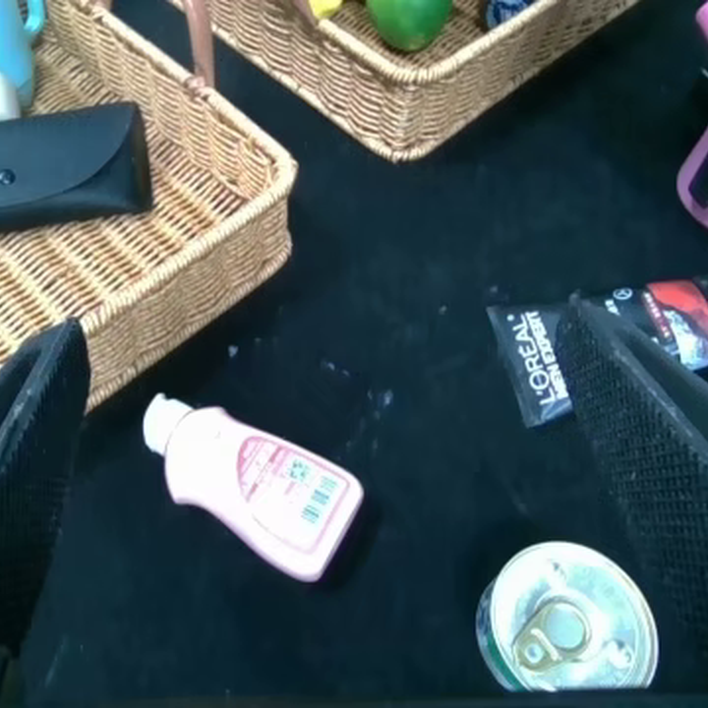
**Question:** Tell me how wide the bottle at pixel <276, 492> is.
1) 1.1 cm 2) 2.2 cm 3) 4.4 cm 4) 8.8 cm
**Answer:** 3) 4.4 cm

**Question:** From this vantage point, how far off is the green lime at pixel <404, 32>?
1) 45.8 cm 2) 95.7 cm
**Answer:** 1) 45.8 cm

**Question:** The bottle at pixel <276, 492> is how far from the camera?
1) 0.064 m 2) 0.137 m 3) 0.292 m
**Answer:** 3) 0.292 m

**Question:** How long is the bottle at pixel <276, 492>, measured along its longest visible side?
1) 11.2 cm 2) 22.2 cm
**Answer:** 1) 11.2 cm

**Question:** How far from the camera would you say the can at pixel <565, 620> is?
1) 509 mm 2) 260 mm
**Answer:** 2) 260 mm

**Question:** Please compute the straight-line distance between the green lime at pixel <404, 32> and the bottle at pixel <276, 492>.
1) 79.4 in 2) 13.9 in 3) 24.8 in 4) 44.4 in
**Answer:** 2) 13.9 in

